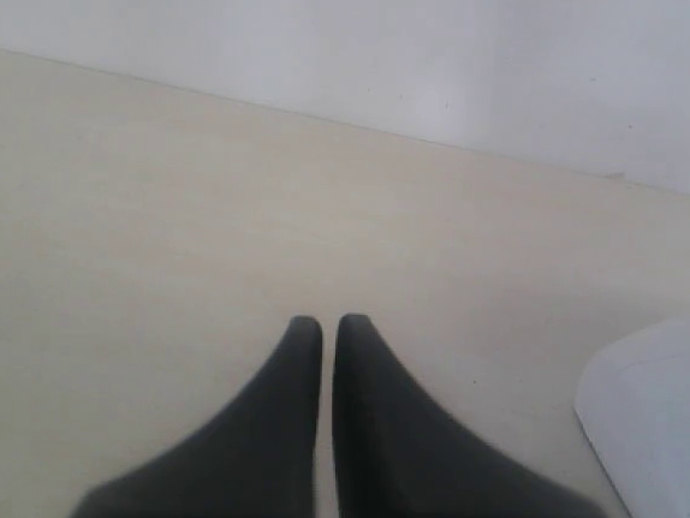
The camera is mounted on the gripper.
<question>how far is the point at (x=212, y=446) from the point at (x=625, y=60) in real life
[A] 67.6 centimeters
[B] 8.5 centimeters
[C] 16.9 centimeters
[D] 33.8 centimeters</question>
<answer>[A] 67.6 centimeters</answer>
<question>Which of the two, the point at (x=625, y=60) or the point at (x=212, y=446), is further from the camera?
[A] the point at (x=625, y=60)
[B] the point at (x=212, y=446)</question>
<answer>[A] the point at (x=625, y=60)</answer>
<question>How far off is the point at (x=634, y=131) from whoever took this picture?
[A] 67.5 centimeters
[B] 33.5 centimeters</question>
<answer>[A] 67.5 centimeters</answer>
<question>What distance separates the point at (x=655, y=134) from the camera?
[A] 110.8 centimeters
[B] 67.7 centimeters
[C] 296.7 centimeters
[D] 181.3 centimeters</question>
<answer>[B] 67.7 centimeters</answer>
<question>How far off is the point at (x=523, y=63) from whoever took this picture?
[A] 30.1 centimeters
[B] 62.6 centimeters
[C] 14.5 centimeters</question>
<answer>[B] 62.6 centimeters</answer>
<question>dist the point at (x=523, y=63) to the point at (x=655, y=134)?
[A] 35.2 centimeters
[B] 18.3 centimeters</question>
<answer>[B] 18.3 centimeters</answer>
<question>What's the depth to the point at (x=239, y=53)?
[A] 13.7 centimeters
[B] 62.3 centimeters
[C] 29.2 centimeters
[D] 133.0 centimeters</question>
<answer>[B] 62.3 centimeters</answer>
